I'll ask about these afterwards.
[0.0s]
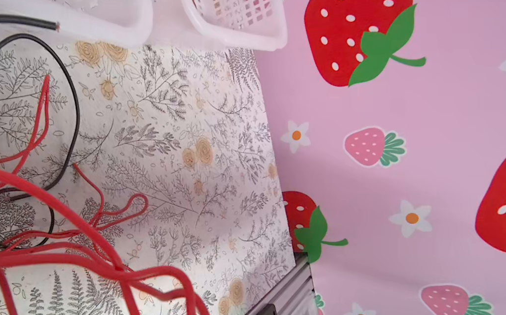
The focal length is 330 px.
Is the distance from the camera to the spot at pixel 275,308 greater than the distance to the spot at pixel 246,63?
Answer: No.
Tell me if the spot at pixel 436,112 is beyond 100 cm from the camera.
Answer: No.
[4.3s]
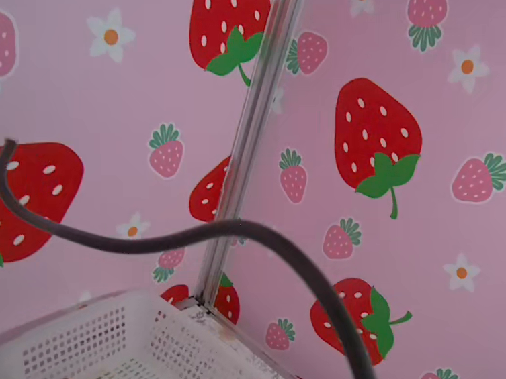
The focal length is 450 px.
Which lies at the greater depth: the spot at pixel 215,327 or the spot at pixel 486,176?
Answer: The spot at pixel 215,327.
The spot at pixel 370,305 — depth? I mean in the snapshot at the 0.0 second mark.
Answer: Approx. 70.8 cm.
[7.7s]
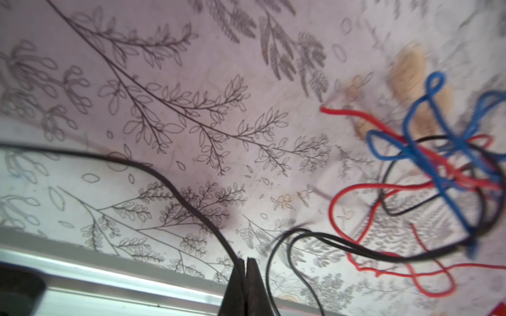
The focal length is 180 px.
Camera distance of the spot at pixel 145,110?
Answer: Approx. 7.8 cm.
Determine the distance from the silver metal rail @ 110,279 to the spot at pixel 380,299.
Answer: Approx. 27.8 cm.
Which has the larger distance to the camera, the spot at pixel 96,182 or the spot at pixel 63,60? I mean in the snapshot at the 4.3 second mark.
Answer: The spot at pixel 96,182.
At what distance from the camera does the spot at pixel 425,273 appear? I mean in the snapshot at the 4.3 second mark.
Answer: Approx. 72.4 cm.
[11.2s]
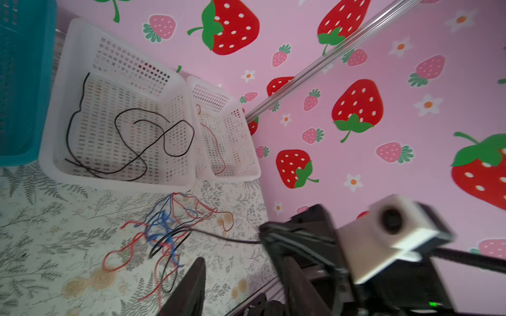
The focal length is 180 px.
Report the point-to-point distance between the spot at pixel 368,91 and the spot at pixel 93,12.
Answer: Approx. 84.7 cm.
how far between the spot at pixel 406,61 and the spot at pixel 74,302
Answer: Approx. 101.7 cm.
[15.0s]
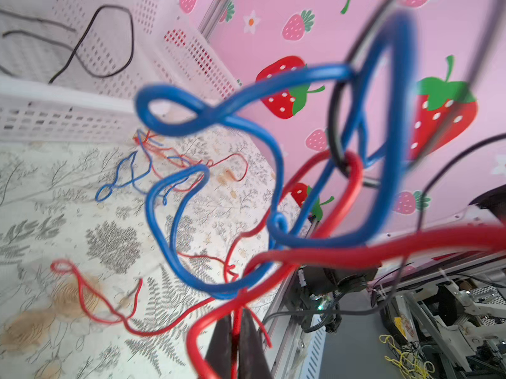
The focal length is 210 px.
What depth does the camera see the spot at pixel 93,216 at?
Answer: Approx. 23.7 cm.
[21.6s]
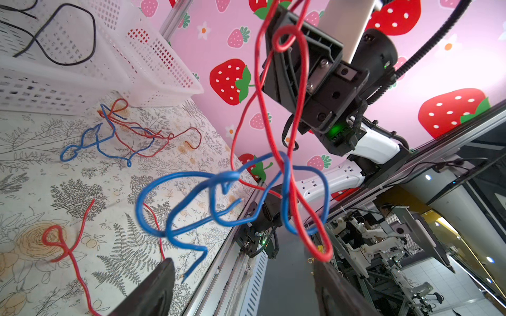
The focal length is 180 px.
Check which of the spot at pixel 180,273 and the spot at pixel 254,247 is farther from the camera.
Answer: The spot at pixel 254,247.
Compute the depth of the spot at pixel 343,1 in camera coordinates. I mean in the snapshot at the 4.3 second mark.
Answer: Approx. 78.1 cm.
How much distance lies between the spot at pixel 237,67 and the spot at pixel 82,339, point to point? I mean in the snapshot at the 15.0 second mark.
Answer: Approx. 79.1 cm.
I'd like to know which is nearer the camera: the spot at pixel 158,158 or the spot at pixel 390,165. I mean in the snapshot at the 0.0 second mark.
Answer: The spot at pixel 158,158.
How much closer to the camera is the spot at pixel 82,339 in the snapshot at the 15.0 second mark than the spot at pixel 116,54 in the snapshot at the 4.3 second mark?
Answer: 53.3 cm.
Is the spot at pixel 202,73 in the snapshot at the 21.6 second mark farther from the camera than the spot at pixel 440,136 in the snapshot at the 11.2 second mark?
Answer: Yes.
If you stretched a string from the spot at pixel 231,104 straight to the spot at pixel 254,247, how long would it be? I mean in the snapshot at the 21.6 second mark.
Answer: Approx. 55.5 cm.
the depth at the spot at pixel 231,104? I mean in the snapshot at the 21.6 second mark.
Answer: Approx. 77.4 cm.
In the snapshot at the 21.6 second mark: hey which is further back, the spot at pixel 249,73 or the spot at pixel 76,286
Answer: The spot at pixel 249,73.
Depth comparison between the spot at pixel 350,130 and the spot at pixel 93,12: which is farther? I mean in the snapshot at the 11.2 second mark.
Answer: The spot at pixel 350,130.
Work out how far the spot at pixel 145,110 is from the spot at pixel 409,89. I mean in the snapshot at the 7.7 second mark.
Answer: Approx. 15.7 cm.
